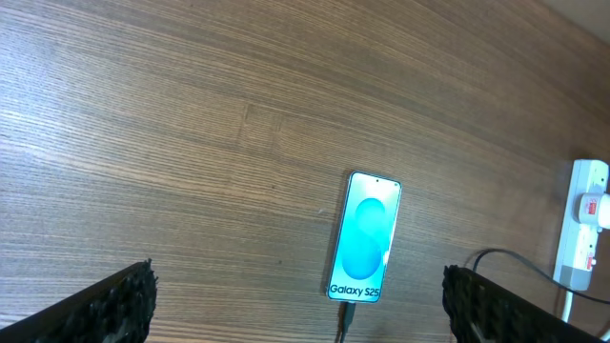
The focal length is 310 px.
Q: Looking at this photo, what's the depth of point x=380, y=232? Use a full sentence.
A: The estimated depth of point x=380, y=232 from the camera is 36.1 centimeters.
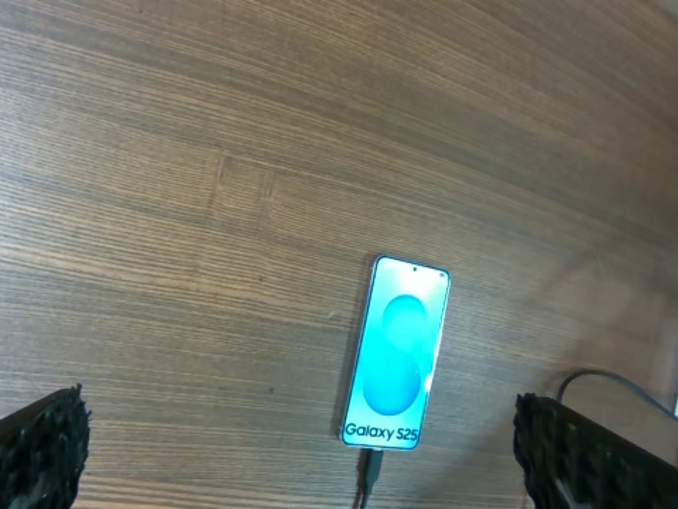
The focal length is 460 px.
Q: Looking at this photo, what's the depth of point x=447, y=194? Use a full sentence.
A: The estimated depth of point x=447, y=194 from the camera is 38.9 centimeters.
